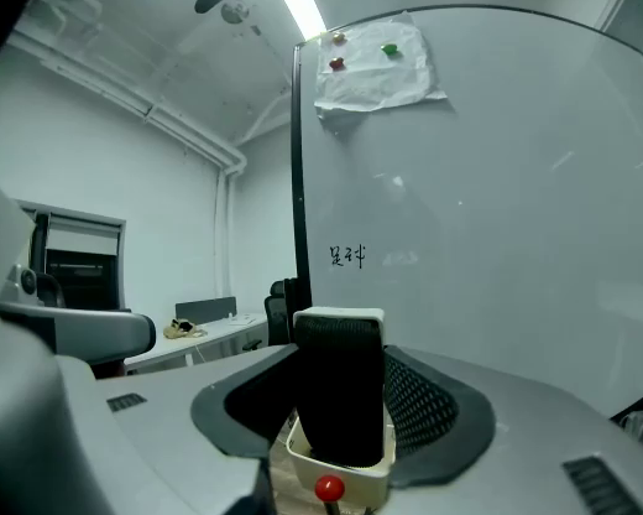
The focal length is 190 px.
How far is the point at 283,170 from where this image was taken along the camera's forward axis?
2.378 metres

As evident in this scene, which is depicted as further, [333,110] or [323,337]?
[333,110]

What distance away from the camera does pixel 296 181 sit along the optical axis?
11.00 inches

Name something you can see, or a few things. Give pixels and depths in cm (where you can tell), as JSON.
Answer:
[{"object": "small white whiteboard box", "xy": [339, 471]}, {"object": "black eraser", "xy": [343, 380], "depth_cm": 9.1}]

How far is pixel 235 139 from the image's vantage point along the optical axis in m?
2.396

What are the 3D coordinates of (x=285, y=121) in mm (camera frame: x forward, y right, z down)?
(2391, -567, -1971)

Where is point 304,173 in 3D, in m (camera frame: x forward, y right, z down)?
(0.273, -0.027, -0.127)

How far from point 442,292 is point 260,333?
235.0 centimetres

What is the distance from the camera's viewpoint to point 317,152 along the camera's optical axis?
265mm

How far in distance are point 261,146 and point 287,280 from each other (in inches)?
117.46

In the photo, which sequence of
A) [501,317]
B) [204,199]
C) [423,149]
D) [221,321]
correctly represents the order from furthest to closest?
[204,199] > [221,321] > [423,149] > [501,317]

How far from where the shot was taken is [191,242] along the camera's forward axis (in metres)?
2.028

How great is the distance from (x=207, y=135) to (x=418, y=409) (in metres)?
2.826

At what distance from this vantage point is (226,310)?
7.261 feet

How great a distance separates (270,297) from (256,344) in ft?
1.616

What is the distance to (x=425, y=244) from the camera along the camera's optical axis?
0.640 feet

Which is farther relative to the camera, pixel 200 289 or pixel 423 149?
pixel 200 289

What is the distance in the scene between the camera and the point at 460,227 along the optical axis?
0.178 m
